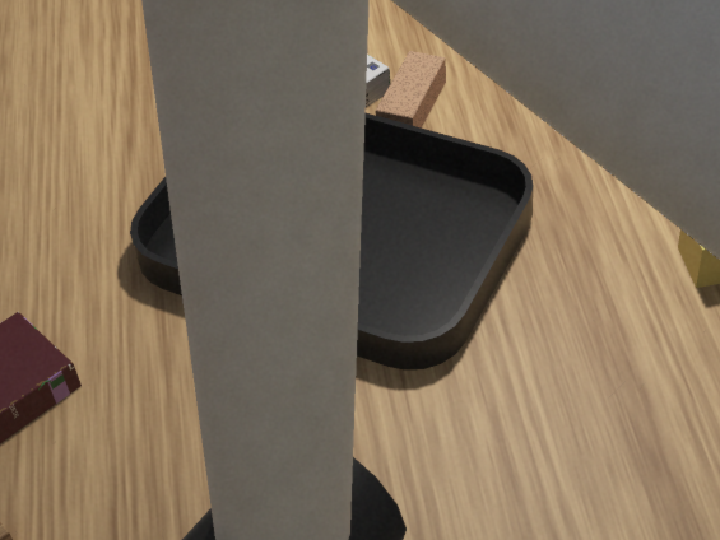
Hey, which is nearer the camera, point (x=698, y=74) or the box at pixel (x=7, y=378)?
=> Point (x=698, y=74).
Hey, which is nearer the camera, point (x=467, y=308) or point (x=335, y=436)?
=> Point (x=335, y=436).
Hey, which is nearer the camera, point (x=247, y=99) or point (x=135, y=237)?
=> Point (x=247, y=99).
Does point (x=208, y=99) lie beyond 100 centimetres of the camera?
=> No.
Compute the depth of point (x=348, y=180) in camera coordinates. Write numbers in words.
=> Fifty-three centimetres.
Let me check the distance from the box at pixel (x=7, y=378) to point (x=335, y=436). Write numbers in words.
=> Forty-four centimetres.
